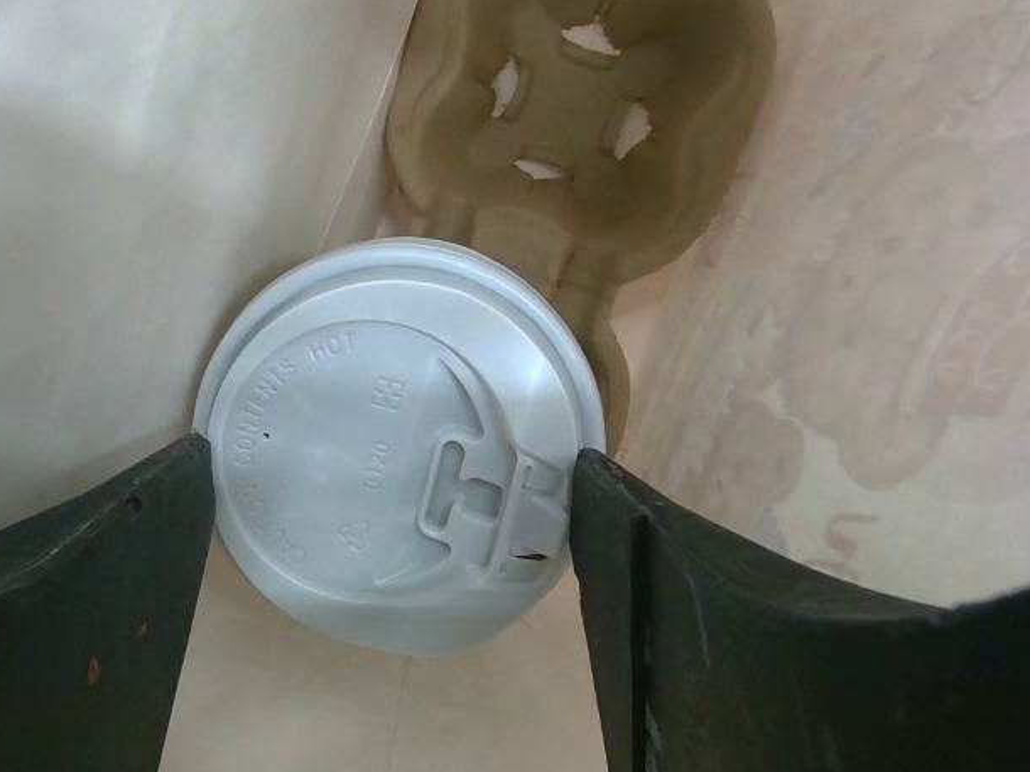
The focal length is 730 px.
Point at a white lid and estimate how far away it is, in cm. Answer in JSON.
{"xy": [397, 418], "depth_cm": 14.5}
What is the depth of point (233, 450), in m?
0.146
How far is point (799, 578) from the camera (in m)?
0.079
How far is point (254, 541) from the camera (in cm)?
14.9
